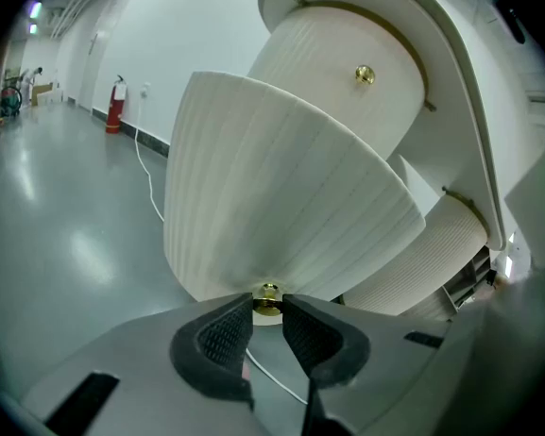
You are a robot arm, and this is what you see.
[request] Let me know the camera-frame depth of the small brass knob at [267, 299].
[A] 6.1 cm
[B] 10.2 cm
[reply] [B] 10.2 cm
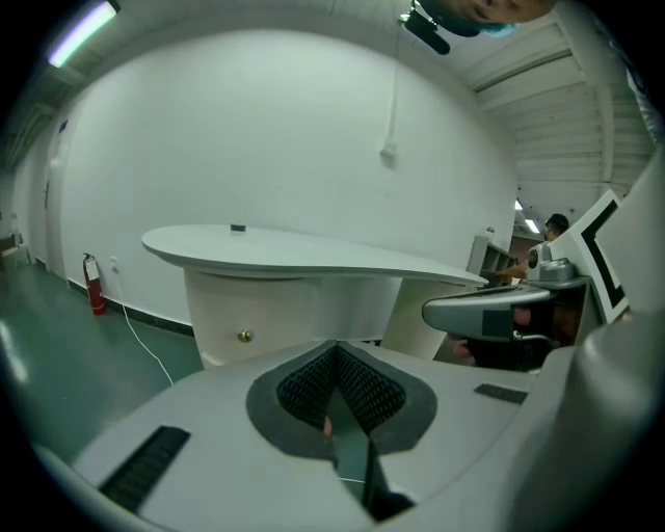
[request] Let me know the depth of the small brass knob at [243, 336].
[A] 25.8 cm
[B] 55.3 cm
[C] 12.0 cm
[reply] [A] 25.8 cm
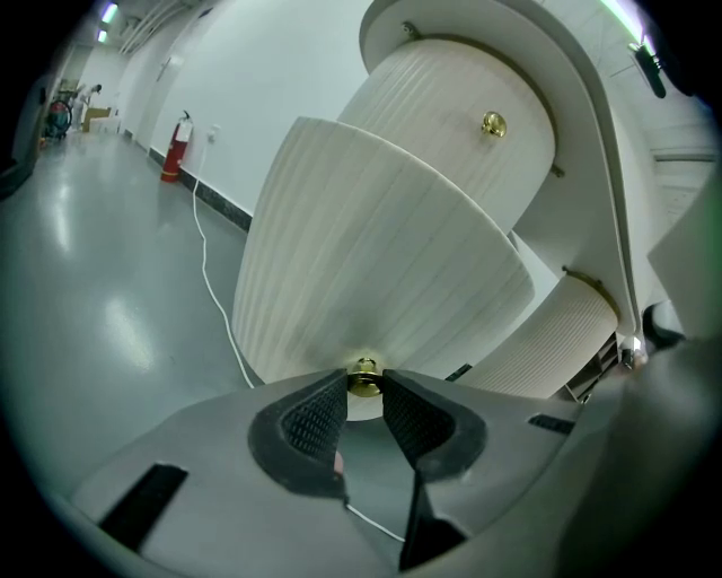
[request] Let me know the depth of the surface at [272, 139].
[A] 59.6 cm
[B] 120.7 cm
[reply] [A] 59.6 cm
